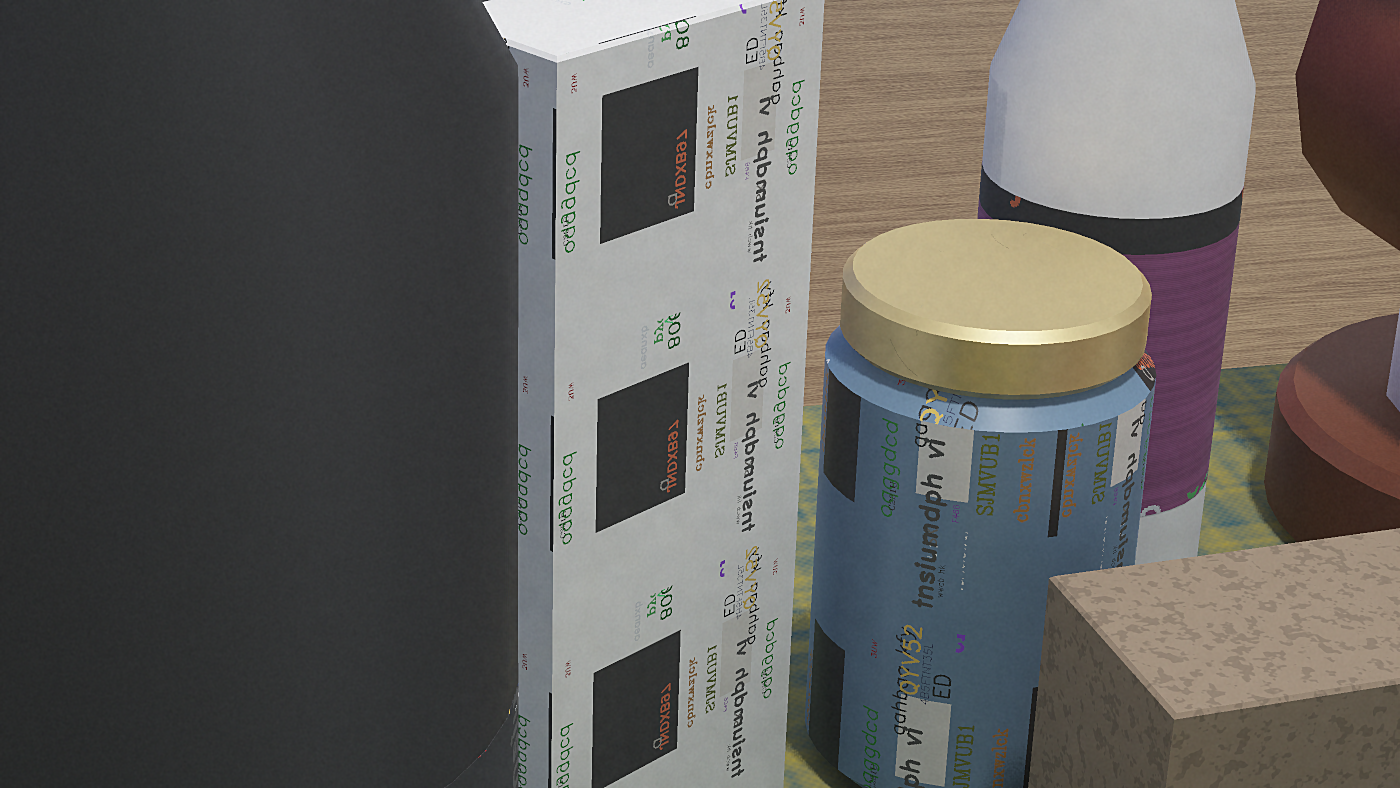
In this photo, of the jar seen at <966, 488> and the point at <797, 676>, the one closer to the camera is the jar seen at <966, 488>.
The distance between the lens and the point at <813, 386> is 270 centimetres.
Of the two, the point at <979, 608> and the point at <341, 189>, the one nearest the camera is the point at <341, 189>.
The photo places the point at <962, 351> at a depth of 53 centimetres.
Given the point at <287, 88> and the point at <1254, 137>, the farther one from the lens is the point at <1254, 137>.
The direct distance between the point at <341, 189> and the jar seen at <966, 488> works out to 29 centimetres.
